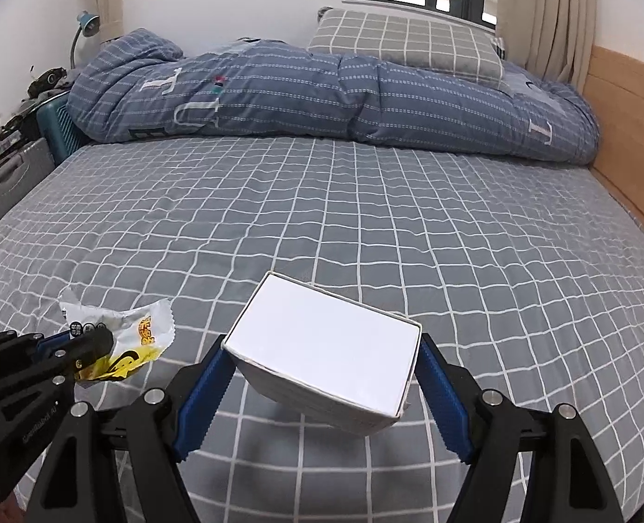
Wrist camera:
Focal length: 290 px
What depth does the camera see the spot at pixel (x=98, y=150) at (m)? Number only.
0.696
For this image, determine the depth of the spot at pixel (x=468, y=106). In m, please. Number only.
0.572
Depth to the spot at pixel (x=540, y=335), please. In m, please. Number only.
0.250
